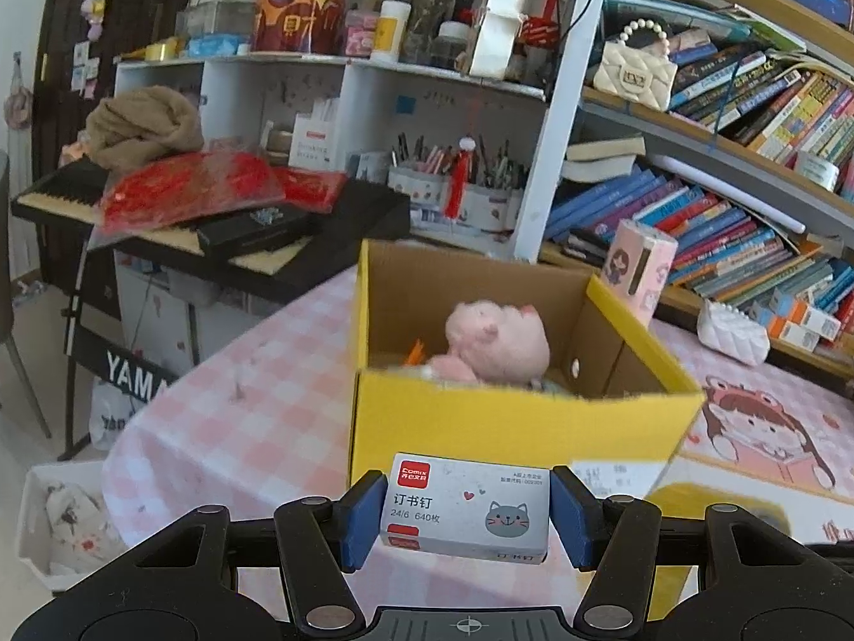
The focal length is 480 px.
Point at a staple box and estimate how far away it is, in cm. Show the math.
Position in the image: (467, 511)
Endpoints: (462, 557), (472, 461)
Apparent span = sqrt((472 - 462)**2 + (557 - 461)**2) = 97 px
Real span ~ 2.8 cm
Distance = focal length * real span / apparent span = 480 * 2.8 / 97 = 13.9 cm
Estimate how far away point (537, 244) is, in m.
0.760
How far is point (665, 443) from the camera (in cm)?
32.1
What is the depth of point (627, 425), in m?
0.300
